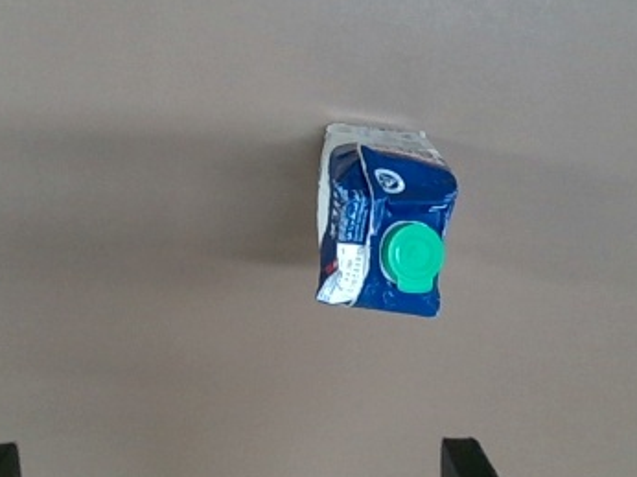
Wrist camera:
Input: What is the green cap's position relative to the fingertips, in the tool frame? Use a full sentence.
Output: Move the gripper 0.080 m to the right, 0.010 m up and 0.200 m forward.
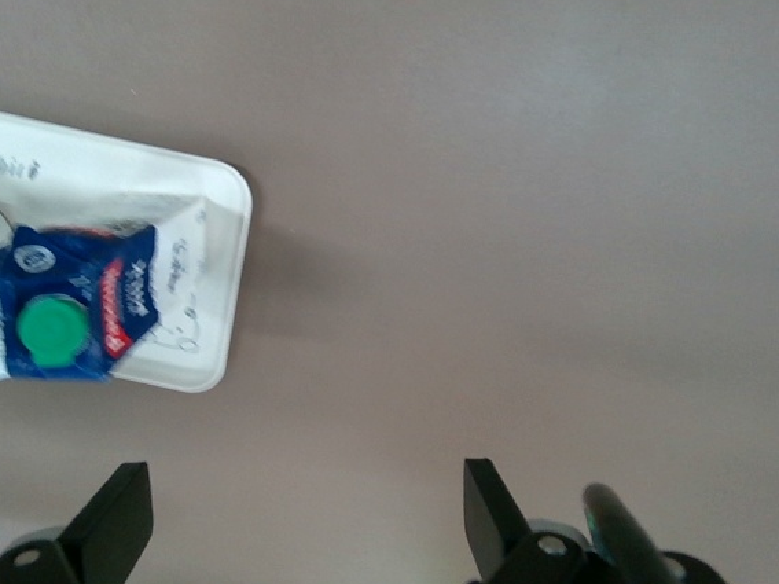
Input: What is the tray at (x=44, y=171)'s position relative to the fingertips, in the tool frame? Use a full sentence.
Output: Move the gripper 0.243 m to the left, 0.115 m up and 0.309 m forward.
